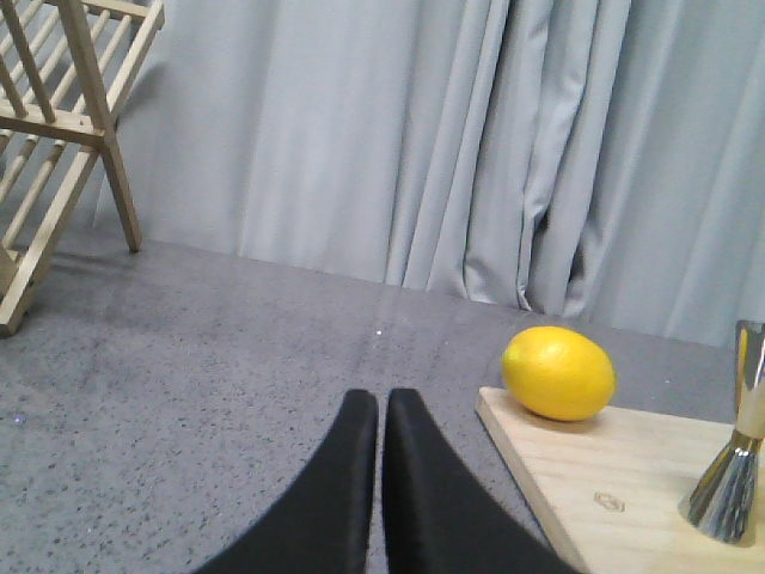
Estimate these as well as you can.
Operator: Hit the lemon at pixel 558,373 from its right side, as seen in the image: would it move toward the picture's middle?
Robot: Yes.
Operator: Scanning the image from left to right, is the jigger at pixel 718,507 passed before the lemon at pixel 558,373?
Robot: No.
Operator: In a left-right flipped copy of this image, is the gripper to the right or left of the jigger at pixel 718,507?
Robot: Right.
